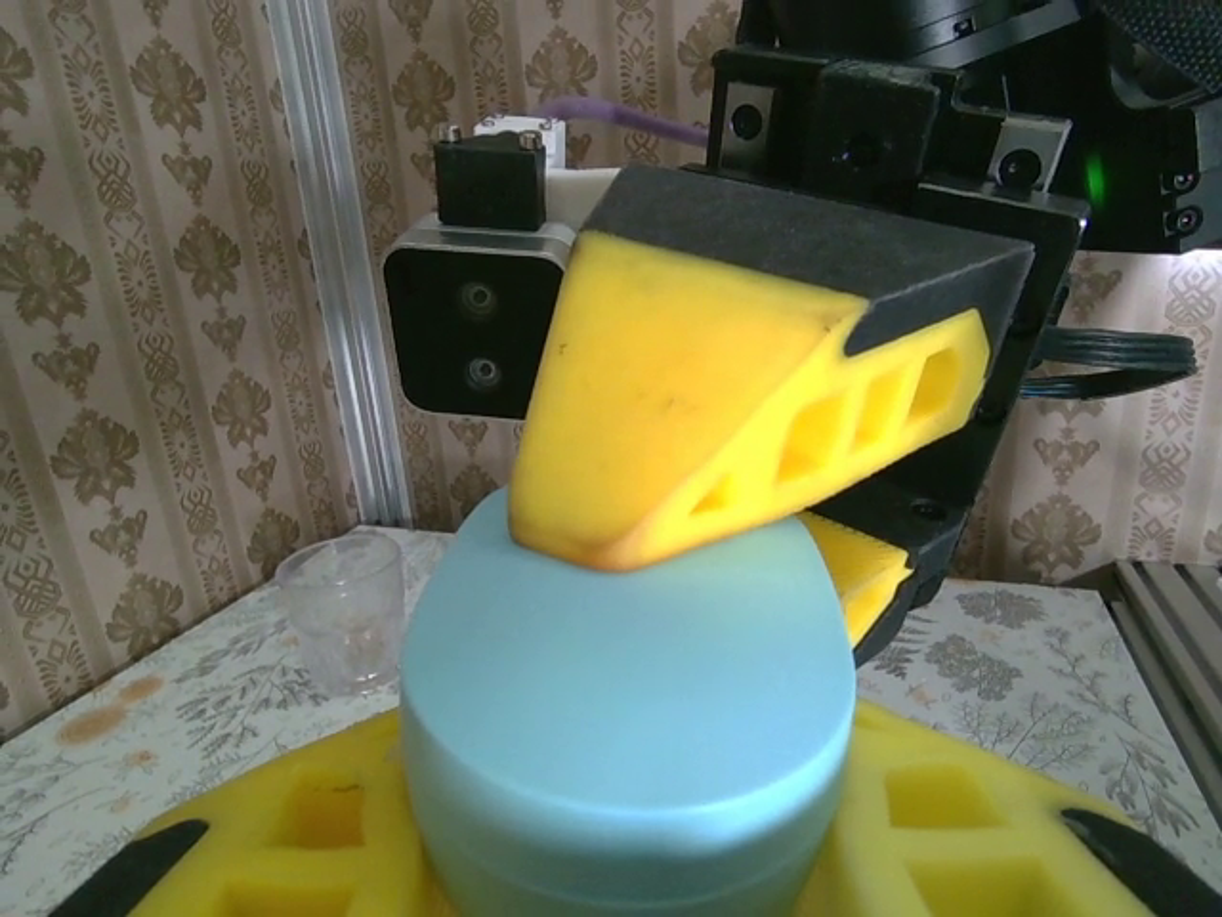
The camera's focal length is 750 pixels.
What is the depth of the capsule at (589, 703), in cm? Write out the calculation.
True size ≈ 3.8 cm
Edges: (401, 703), (854, 703)
Size in pixels = 854 - 401 = 453 px
Depth = focal length * true size / size in pixels = 750 * 3.8 / 453 = 6.3 cm
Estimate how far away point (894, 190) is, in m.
0.12
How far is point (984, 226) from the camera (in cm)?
10.8
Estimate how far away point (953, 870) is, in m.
0.06
